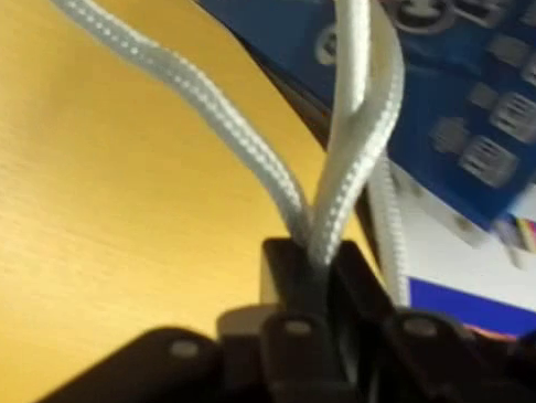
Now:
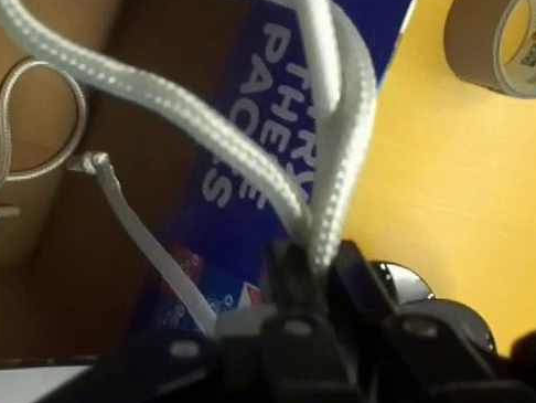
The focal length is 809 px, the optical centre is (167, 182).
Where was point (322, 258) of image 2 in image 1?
on the gripper
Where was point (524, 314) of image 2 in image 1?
out of view
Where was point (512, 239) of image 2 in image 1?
out of view
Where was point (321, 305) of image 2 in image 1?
on the gripper
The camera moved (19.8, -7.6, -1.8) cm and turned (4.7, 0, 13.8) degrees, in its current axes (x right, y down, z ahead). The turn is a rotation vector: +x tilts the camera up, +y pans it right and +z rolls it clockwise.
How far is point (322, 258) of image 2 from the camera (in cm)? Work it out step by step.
Match in image 1: it moves with the camera, so can't triangulate
Depth: about 15.7 cm
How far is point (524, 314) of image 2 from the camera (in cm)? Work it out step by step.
Match in image 1: out of view, so can't triangulate
Depth: about 73.4 cm
